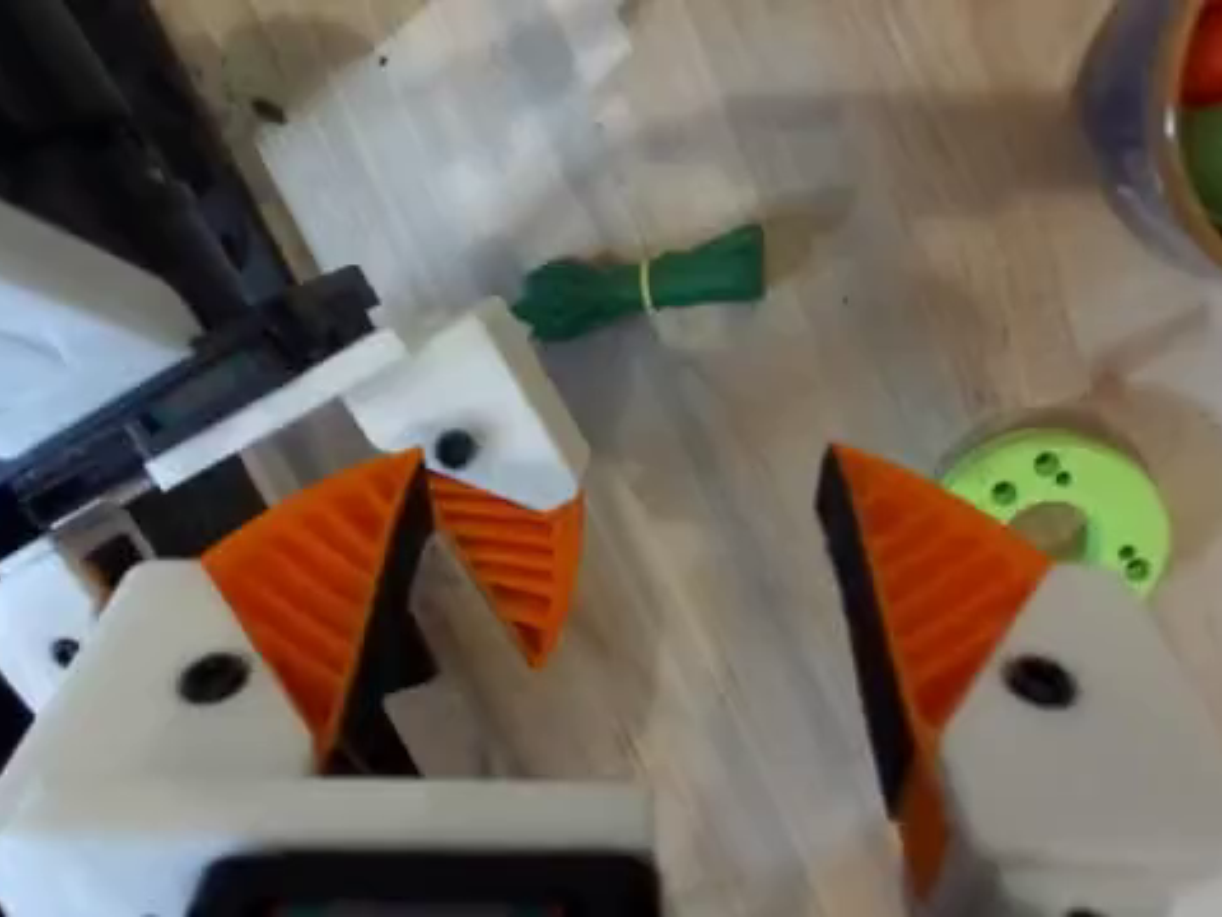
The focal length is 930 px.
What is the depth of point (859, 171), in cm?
35.4
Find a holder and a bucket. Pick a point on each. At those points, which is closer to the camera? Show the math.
Holder: pixel (1088, 477), depth: about 35.7 cm
Bucket: pixel (1129, 156), depth: about 28.3 cm
Compare the depths: 28.3 < 35.7
Closer to the camera: bucket
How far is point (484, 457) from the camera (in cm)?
22.7
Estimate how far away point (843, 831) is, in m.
0.447
